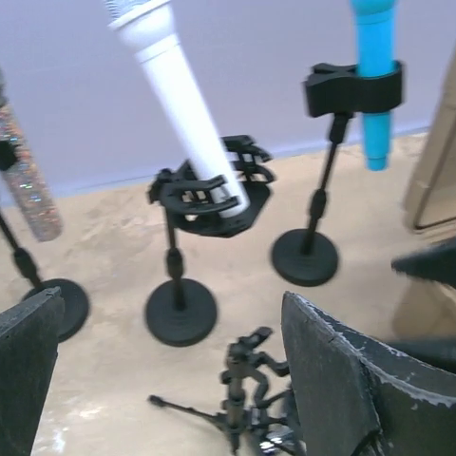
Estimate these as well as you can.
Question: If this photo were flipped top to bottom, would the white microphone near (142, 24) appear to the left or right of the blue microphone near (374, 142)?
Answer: Left.

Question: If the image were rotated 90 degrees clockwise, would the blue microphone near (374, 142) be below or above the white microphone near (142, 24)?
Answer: Below.

